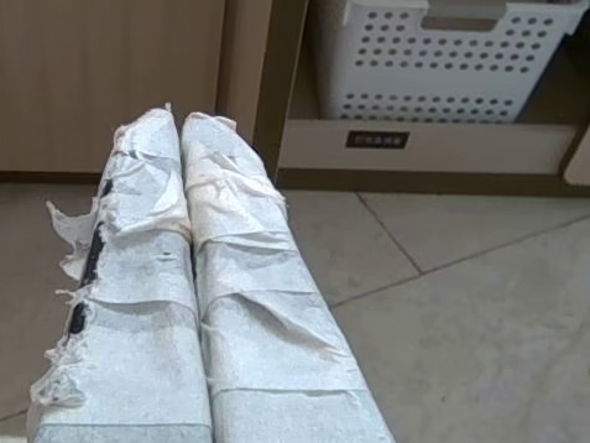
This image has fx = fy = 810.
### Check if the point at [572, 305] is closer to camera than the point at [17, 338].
No

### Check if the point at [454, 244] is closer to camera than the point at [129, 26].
No

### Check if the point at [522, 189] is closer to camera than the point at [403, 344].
No

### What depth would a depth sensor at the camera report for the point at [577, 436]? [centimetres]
87.6 cm

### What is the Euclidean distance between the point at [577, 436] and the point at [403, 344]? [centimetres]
18.1 cm

